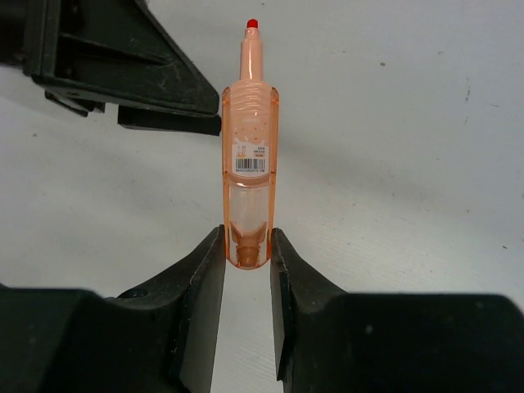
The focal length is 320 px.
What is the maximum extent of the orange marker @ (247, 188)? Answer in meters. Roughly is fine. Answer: It comes to about 0.12 m.
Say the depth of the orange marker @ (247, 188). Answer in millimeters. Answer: That's 144 mm.
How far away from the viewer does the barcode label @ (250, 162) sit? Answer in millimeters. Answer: The barcode label @ (250, 162) sits about 144 mm away.
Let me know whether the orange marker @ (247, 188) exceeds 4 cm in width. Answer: No
